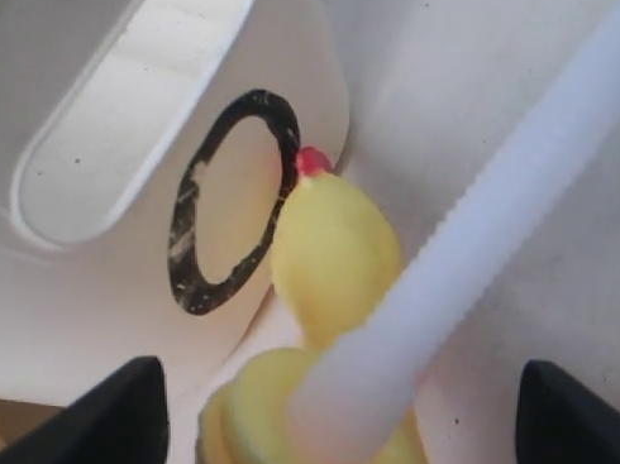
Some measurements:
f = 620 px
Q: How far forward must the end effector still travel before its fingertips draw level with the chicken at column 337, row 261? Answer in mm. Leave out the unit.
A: 53
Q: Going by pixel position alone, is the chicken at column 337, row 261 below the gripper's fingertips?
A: no
